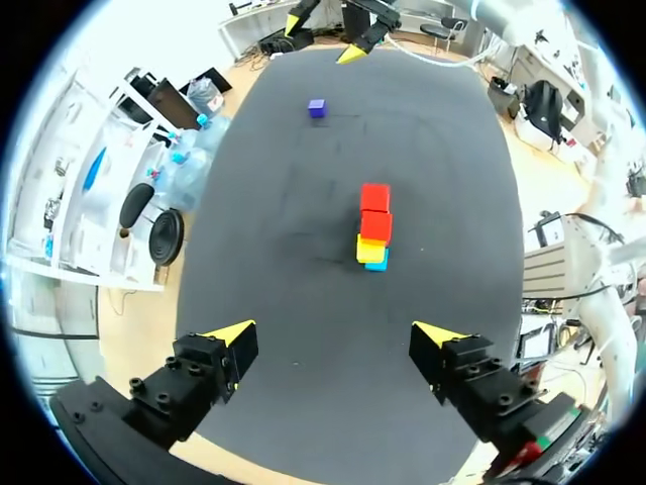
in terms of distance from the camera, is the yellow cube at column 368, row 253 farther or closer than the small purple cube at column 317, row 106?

Closer.

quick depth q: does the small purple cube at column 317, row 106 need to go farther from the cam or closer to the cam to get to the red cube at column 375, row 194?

Closer.

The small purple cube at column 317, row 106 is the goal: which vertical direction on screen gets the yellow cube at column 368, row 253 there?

Up.

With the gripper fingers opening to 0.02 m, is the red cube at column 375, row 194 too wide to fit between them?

Yes.

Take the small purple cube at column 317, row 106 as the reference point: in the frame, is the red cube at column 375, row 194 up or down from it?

Down.

